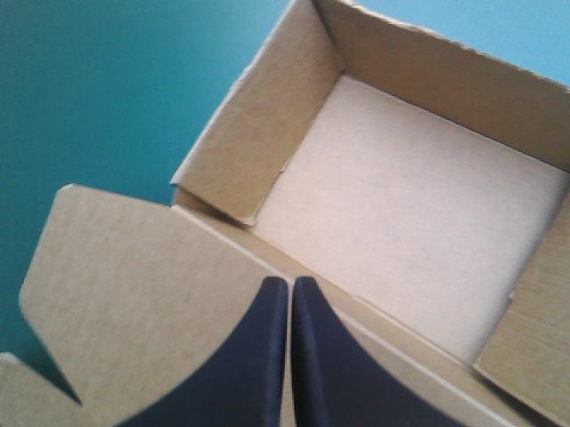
What is the depth value of the surface at (39, 70)?
(a) 94.2 cm
(b) 26.2 cm
(c) 49.7 cm
(c)
Compare the surface at (183, 185) with the surface at (359, 217): which one is closer to the camera?
(a) the surface at (183, 185)
(b) the surface at (359, 217)
(a)
the depth at the surface at (324, 279)?
(a) 37.3 cm
(b) 63.5 cm
(a)
Find the distance between the surface at (419, 107) and the camera.
(a) 163.2 cm
(b) 20.0 cm
(c) 40.3 cm
(d) 81.1 cm
(c)
What's the distance between the surface at (359, 217) and the surface at (520, 248)?
(a) 12.8 cm
(b) 7.8 cm
(a)
How much distance separates the camera from the surface at (520, 248)?
(a) 14.5 cm
(b) 22.6 cm
(c) 35.4 cm
(d) 9.2 cm
(c)
What's the camera depth reading for the surface at (321, 226)?
(a) 8.3 cm
(b) 39.0 cm
(c) 3.8 cm
(d) 18.0 cm
(b)
If I drew a straight line from the surface at (324, 279) to the surface at (419, 107), how long would it be?
(a) 100.3 cm
(b) 17.9 cm
(c) 31.7 cm
(d) 56.4 cm
(b)
